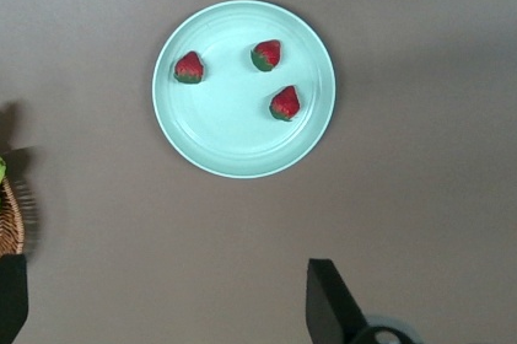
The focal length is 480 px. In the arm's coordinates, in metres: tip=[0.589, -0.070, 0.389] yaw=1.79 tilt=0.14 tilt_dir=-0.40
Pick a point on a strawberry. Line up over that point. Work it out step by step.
Strawberry: at (285, 106)
Spot straight below the gripper: (217, 90)
Error right in the picture ≈ 0.075 m
Error up in the picture ≈ -0.014 m
Picture right, in the arm's axes = (cos(yaw), sin(yaw)) = (cos(1.79), sin(1.79)) = (-0.217, 0.976)
Picture up, in the arm's axes = (-sin(yaw), cos(yaw)) = (-0.976, -0.217)
Move = error right · picture right + error up · picture up = 0.075 · (-0.217, 0.976) + (-0.014) · (-0.976, -0.217) = (-0.003, 0.076) m
Target = tip + move = (0.589, -0.070) + (-0.003, 0.076) = (0.586, 0.006) m
Distance to move = √((-0.003)² + 0.076²) = 0.076 m
Lined up to begin with (within 0.02 m)? 0.076 ≥ 0.02, so no
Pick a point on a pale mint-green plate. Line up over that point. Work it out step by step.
Pale mint-green plate: at (216, 122)
Spot straight below the gripper: (217, 90)
Error right in the picture ≈ -0.001 m
Error up in the picture ≈ -0.038 m
Picture right, in the arm's axes = (cos(yaw), sin(yaw)) = (cos(1.79), sin(1.79)) = (-0.217, 0.976)
Picture up, in the arm's axes = (-sin(yaw), cos(yaw)) = (-0.976, -0.217)
Move = error right · picture right + error up · picture up = -0.001 · (-0.217, 0.976) + (-0.038) · (-0.976, -0.217) = (0.037, 0.007) m
Target = tip + move = (0.589, -0.070) + (0.037, 0.007) = (0.626, -0.063) m
Distance to move = √(0.037² + 0.007²) = 0.038 m
Lined up to begin with (within 0.02 m)? 0.038 ≥ 0.02, so no
